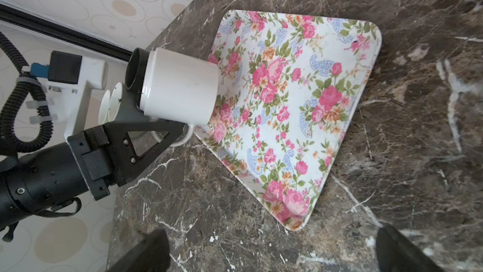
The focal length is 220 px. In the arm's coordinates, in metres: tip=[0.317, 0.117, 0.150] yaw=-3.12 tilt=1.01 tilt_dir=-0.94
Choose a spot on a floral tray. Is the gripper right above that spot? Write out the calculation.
Floral tray: pixel (299, 109)
Spot straight below the gripper: (377, 211)
Error right in the picture ≈ -0.073 m
Error up in the picture ≈ 0.102 m
Picture right, in the arm's axes = (cos(yaw), sin(yaw)) = (cos(-3.12), sin(-3.12)) = (-1.000, -0.022)
Picture up, in the arm's axes = (-sin(yaw), cos(yaw)) = (0.022, -1.000)
Move = error right * picture right + error up * picture up = -0.073 * (-1.000, -0.022) + 0.102 * (0.022, -1.000) = (0.075, -0.100) m
Target = tip + move = (0.317, 0.117) + (0.075, -0.100) = (0.392, 0.017) m
Length of the move = sqrt(0.075^2 + (-0.100)^2) = 0.125 m
Lined up (within 0.02 m)? 0.125 >= 0.02, so no
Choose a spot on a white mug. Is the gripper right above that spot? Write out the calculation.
White mug: pixel (178, 85)
Spot straight below the gripper: (377, 211)
Error right in the picture ≈ -0.171 m
Error up in the picture ≈ 0.127 m
Picture right, in the arm's axes = (cos(yaw), sin(yaw)) = (cos(-3.12), sin(-3.12)) = (-1.000, -0.022)
Picture up, in the arm's axes = (-sin(yaw), cos(yaw)) = (0.022, -1.000)
Move = error right * picture right + error up * picture up = -0.171 * (-1.000, -0.022) + 0.127 * (0.022, -1.000) = (0.174, -0.123) m
Target = tip + move = (0.317, 0.117) + (0.174, -0.123) = (0.491, -0.006) m
Length of the move = sqrt(0.174^2 + (-0.123)^2) = 0.213 m
Lined up (within 0.02 m)? 0.213 >= 0.02, so no
